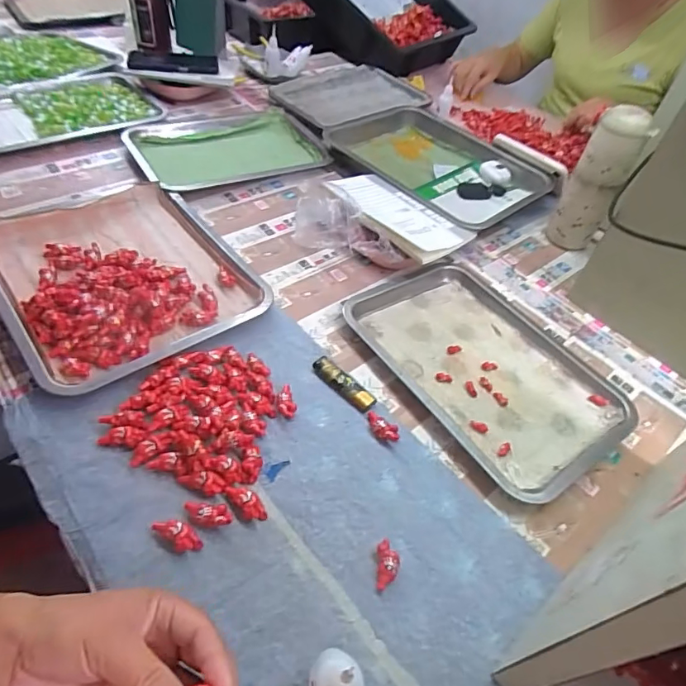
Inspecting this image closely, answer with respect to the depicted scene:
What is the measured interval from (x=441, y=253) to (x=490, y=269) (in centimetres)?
10.0

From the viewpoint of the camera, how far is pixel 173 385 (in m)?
0.481

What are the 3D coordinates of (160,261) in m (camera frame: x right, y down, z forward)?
(-0.236, -0.105, 0.616)

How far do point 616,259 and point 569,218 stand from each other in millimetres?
122

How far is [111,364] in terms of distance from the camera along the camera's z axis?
19.42 inches

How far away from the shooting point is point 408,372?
0.547 m

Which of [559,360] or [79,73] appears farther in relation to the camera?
[79,73]

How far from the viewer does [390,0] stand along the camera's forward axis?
1.225 meters

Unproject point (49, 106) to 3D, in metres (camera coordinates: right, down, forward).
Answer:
(-0.503, -0.406, 0.817)

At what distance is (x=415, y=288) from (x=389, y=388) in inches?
6.79

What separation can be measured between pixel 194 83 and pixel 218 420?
29.83 inches

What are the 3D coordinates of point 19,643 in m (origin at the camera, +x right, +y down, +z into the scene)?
(-0.186, 0.173, 0.274)

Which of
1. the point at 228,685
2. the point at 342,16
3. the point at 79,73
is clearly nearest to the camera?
the point at 228,685

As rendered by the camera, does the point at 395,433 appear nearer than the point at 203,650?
No

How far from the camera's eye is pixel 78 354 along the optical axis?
1.626 feet

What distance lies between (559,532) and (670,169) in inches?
16.02

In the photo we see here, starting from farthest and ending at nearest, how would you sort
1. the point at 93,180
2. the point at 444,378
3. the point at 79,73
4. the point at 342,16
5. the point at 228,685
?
the point at 342,16, the point at 79,73, the point at 93,180, the point at 444,378, the point at 228,685

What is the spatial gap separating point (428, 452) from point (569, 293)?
36.8cm

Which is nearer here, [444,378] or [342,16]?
[444,378]

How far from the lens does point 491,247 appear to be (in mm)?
733

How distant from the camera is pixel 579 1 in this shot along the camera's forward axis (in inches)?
39.54

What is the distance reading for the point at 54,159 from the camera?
2.441 feet

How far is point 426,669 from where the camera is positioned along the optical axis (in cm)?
35.6
